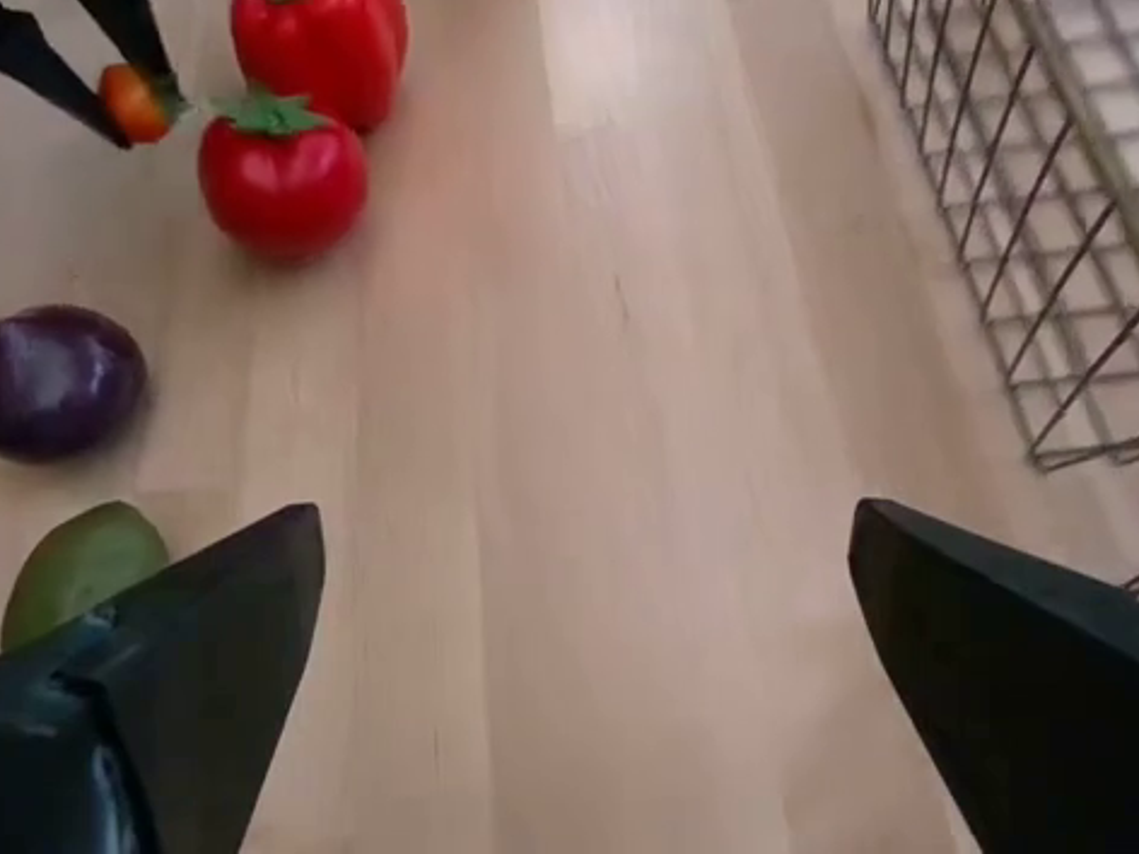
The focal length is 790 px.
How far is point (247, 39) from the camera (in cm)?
33.1
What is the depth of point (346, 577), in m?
0.297
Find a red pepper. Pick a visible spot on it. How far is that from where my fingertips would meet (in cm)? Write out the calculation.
Where the fingertips would meet: at (577, 552), depth ≈ 10.9 cm
Red pepper: at (322, 34), depth ≈ 33.3 cm
Ahead = object depth - fingertip depth = 33.3 - 10.9 = 22.4 cm
Right of the fingertips ≈ -8.7 cm
Down from the fingertips ≈ -18.3 cm
Distance = √(ahead² + right² + down²) = √(22.4² + (-8.7)² + (-18.3)²) = 30.2 cm
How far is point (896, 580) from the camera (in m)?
0.095
